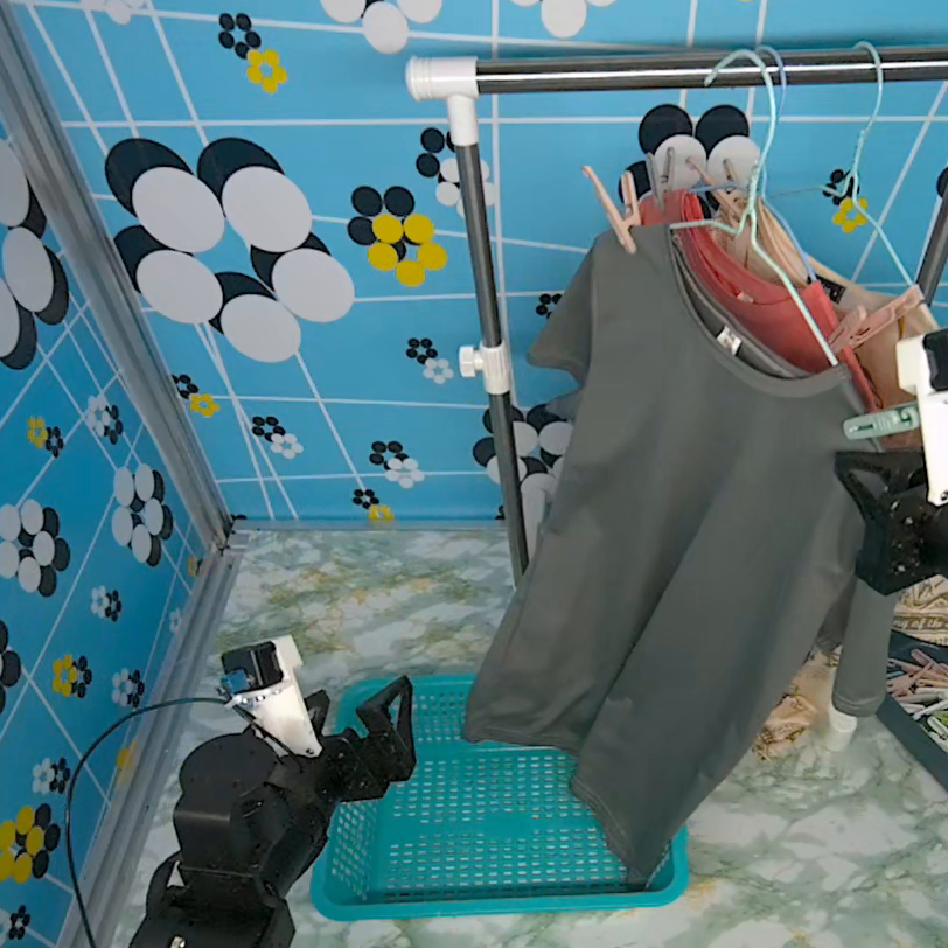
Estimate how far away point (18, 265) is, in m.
0.823
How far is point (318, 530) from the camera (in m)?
1.238
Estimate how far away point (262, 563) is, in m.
1.195
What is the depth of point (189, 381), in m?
1.082
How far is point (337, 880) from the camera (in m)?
0.823
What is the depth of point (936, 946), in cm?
86.1
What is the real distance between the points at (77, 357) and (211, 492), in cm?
29.1
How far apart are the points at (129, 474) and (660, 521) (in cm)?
69.4
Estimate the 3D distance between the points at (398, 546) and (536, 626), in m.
0.398
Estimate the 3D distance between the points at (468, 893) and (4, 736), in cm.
47.8
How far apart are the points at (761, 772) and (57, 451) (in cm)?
84.1
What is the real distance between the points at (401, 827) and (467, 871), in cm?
8.8
